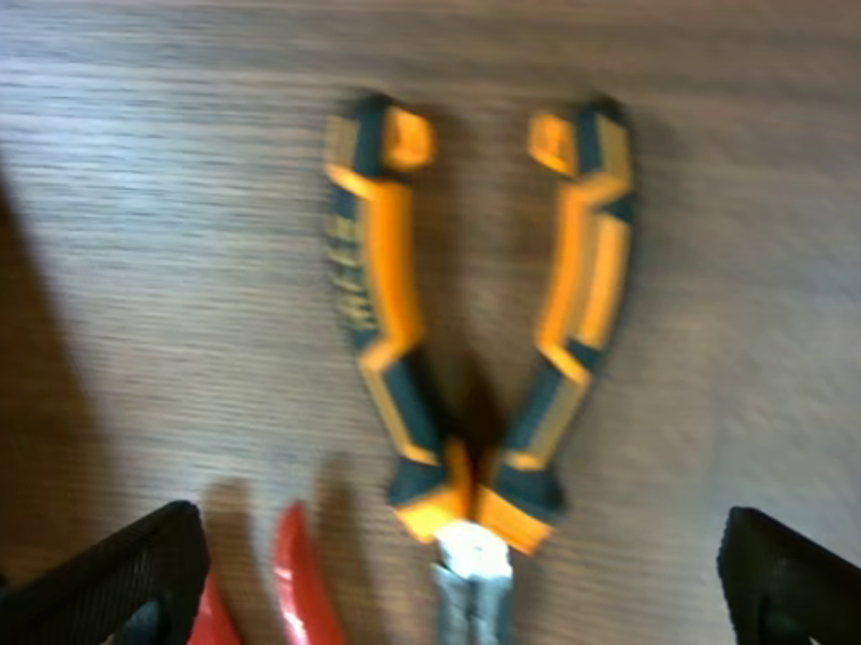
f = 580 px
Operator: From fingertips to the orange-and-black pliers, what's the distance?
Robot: 4.5 cm
